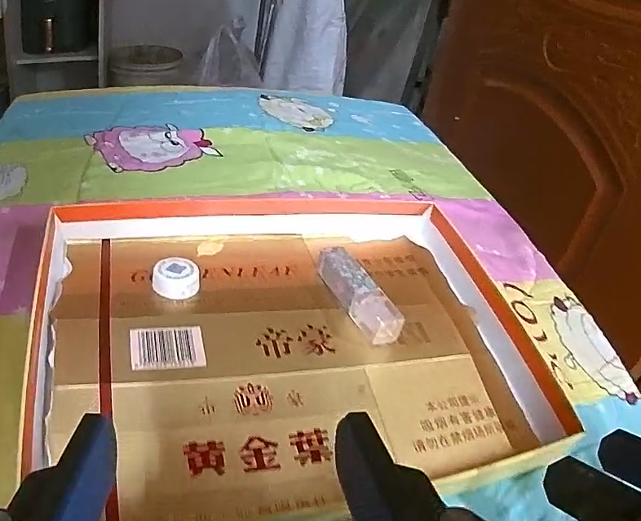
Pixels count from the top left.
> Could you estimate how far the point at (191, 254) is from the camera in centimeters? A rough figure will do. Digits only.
35
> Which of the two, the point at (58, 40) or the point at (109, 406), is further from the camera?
point at (58, 40)
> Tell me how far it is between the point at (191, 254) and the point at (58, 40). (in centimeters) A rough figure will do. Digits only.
151
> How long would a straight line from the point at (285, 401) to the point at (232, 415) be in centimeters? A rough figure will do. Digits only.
3
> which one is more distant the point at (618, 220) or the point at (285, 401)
point at (618, 220)
